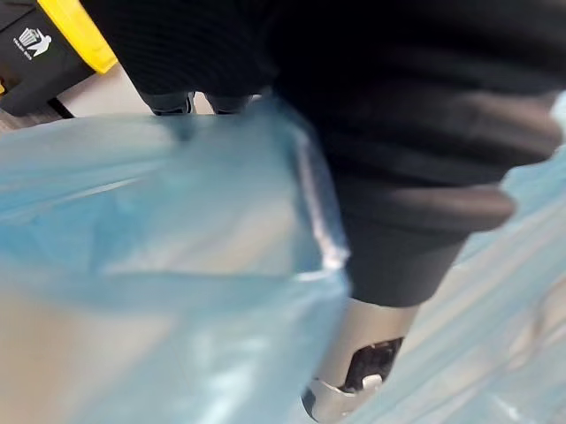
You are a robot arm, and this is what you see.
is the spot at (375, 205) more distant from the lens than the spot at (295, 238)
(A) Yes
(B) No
B

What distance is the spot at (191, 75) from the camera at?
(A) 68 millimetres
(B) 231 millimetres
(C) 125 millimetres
A

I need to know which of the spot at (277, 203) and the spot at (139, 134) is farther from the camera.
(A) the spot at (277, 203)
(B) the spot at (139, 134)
B

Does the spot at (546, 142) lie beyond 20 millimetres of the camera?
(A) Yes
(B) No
A

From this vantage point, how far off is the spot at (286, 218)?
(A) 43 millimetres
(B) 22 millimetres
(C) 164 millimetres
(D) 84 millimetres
D

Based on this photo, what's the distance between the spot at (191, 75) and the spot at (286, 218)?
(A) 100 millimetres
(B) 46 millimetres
B

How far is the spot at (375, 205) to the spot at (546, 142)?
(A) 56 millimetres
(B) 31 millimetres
B

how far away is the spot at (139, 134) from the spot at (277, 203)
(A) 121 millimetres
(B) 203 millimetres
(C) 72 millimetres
C

